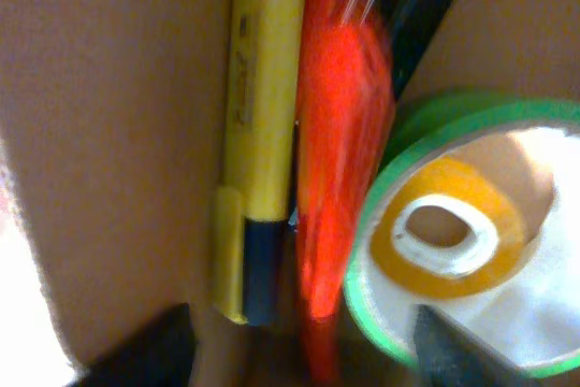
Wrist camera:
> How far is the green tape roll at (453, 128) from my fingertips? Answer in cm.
~6.4 cm
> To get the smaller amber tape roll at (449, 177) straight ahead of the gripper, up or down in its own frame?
up
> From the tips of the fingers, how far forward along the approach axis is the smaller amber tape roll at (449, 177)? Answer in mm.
~45 mm
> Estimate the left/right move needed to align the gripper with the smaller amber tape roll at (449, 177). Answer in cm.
5.2 cm to the right
